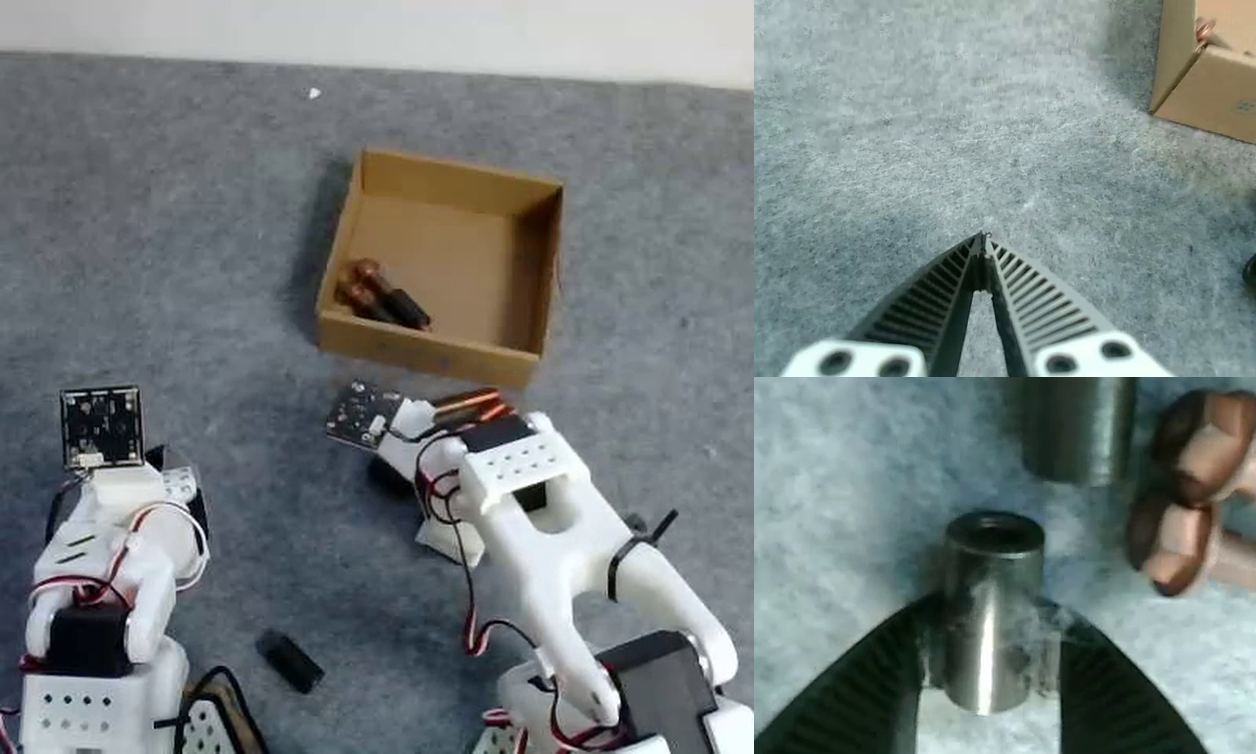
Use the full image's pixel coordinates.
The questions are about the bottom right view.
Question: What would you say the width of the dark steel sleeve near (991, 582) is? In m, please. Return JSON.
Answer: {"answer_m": 0.016}

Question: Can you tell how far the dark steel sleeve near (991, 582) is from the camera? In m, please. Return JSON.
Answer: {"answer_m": 0.096}

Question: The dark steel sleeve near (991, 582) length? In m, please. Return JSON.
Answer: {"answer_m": 0.036}

